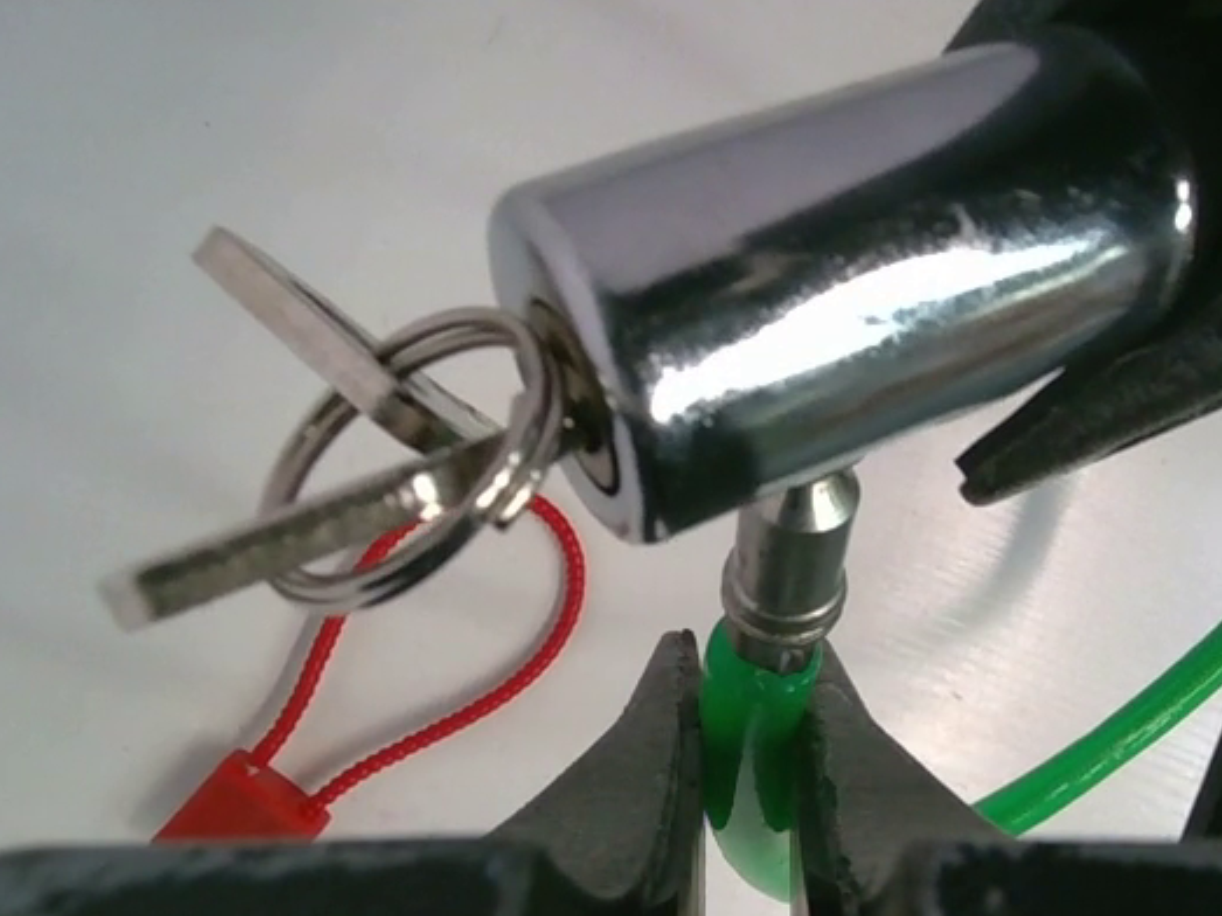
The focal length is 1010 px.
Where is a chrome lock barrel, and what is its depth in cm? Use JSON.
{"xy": [868, 276], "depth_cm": 5.6}
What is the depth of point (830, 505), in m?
0.081
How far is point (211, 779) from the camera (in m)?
0.272
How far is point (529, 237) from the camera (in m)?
0.053
